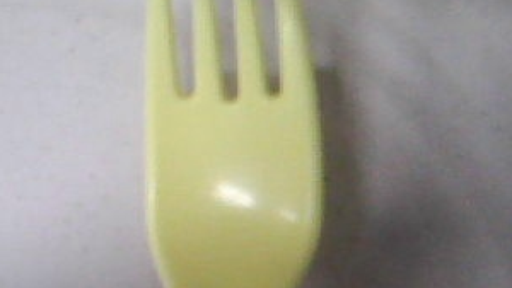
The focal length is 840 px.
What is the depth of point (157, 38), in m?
0.12
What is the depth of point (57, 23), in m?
0.13
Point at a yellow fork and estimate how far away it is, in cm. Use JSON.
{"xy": [232, 159], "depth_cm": 11.8}
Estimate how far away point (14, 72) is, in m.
0.13
